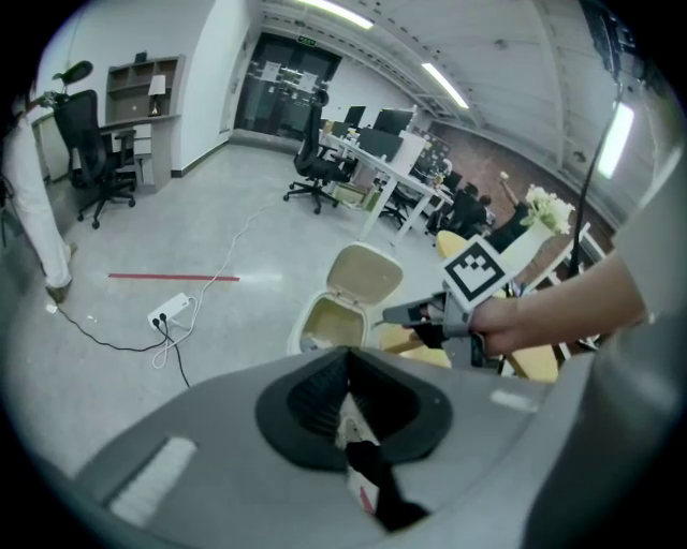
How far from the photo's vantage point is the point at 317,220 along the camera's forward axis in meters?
1.600

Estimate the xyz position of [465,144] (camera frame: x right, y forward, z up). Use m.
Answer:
(3.057, 2.924, 3.125)

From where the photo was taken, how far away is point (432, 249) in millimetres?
2464

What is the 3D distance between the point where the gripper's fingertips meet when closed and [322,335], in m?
0.708

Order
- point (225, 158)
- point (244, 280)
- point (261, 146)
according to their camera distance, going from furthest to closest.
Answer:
point (261, 146) → point (225, 158) → point (244, 280)

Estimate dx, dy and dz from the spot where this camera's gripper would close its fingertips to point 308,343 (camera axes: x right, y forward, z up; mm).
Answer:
(-179, 597, -310)

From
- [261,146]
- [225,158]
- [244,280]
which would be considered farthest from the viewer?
[261,146]

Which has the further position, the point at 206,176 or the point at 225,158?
the point at 225,158

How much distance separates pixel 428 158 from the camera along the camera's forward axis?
1.153 meters

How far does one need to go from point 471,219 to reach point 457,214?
10.97 inches

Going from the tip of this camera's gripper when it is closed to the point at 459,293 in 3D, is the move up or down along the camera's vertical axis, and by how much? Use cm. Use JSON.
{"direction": "up", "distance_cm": 2.3}

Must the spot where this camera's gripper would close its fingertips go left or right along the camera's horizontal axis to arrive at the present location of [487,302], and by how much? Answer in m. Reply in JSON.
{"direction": "right", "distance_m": 0.158}

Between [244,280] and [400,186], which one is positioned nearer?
[244,280]

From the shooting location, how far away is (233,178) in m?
1.569

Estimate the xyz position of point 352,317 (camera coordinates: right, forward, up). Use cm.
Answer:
(2.8, 57.1, -18.7)

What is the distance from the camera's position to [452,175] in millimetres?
2930

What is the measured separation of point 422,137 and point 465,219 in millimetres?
1722

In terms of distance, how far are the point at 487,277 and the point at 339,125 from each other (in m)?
2.939

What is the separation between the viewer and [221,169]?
161.4 cm

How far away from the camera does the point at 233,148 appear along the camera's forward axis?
7.748 ft

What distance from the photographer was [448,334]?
17.1cm

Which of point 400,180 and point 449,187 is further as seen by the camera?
point 449,187

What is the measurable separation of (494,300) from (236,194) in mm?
1925

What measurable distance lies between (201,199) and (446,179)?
14.161 ft

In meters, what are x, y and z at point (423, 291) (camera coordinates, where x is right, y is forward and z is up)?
(0.785, 1.512, -0.244)

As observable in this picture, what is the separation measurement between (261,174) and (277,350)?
2.249 m

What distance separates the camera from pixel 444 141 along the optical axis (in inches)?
133.38
